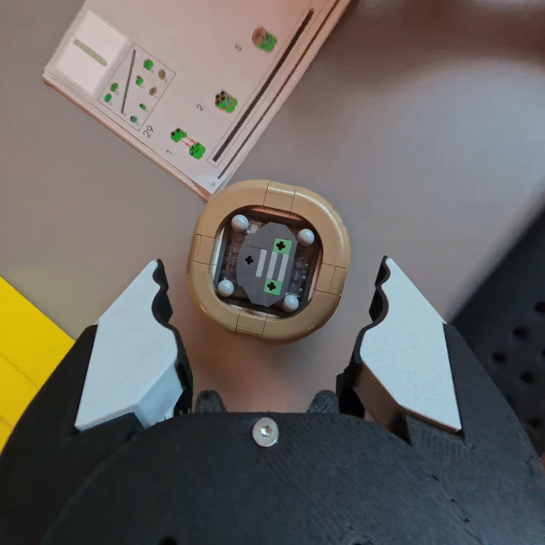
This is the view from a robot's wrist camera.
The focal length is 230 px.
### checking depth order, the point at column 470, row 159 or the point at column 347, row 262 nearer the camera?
The point at column 347, row 262.

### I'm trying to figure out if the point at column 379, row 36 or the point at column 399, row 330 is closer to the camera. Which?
The point at column 399, row 330.

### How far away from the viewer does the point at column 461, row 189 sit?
17.2 cm.

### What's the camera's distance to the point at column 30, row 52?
19.0 cm.

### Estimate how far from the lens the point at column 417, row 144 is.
17.3 cm.

